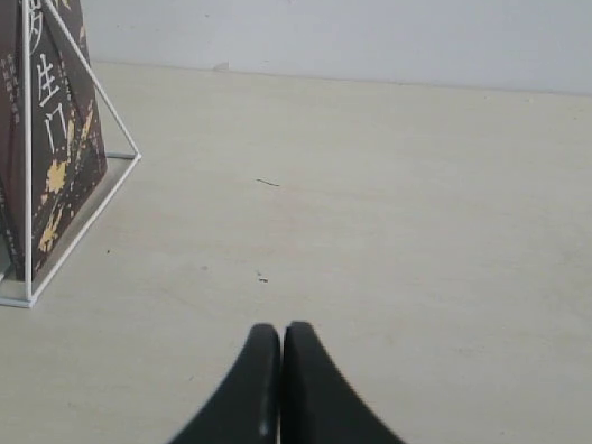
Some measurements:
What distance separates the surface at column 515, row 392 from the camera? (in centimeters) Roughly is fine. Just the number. 32
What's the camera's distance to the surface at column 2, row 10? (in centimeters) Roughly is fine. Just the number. 31
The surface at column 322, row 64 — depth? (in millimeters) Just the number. 652
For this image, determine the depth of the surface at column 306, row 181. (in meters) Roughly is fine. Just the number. 0.48
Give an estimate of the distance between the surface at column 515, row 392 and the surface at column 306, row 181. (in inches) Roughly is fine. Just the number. 10
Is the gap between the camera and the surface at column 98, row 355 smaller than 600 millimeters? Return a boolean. true
